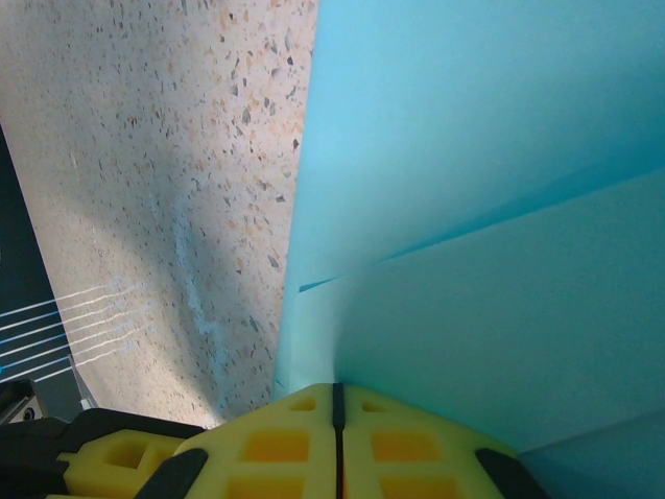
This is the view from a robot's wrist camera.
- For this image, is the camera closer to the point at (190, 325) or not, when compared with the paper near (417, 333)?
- no
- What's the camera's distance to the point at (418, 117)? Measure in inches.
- The depth is 2.4 inches.
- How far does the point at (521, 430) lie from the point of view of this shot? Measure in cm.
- Maybe 6.1 centimeters.
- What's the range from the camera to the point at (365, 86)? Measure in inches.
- About 2.6 inches from the camera.
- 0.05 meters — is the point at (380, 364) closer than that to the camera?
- no
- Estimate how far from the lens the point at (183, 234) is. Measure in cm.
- Depth: 14.3 centimeters.
